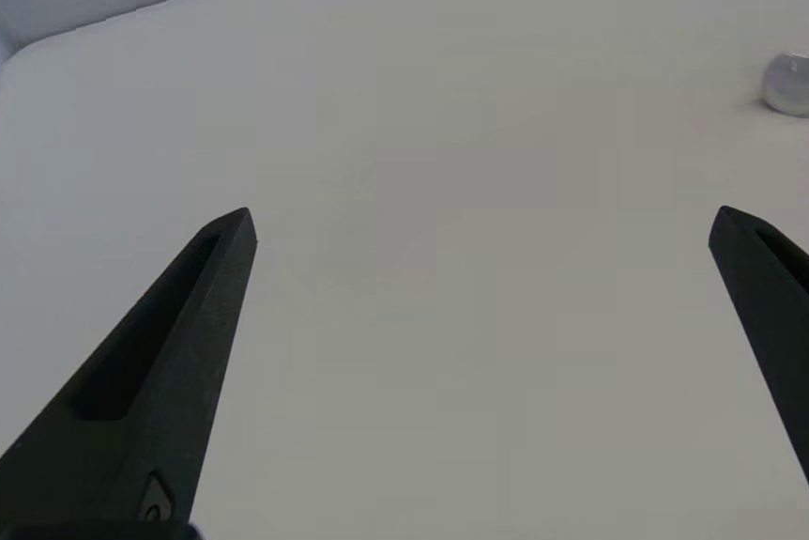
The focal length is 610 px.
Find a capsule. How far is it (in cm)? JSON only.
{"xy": [799, 84], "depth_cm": 32.1}
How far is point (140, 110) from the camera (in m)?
0.462
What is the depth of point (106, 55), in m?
0.518
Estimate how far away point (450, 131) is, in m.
0.383
